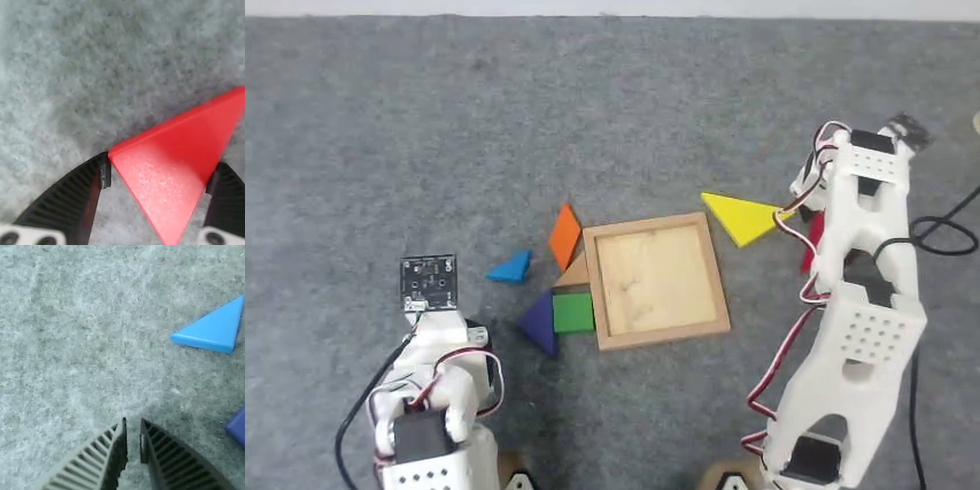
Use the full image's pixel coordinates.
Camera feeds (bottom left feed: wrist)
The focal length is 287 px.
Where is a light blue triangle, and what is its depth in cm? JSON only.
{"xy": [213, 330], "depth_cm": 15.5}
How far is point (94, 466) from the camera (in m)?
0.10
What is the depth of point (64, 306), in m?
0.17
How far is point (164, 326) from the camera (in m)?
0.17
